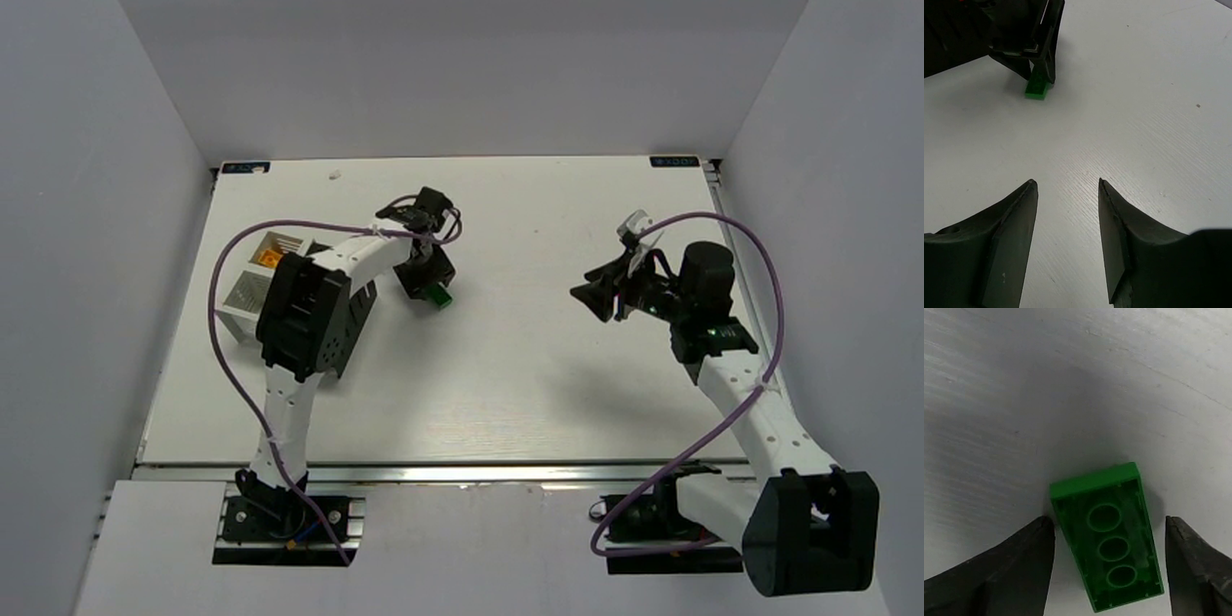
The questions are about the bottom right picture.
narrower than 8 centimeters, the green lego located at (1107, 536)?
yes

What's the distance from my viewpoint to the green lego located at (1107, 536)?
Maybe 14.6 centimeters.

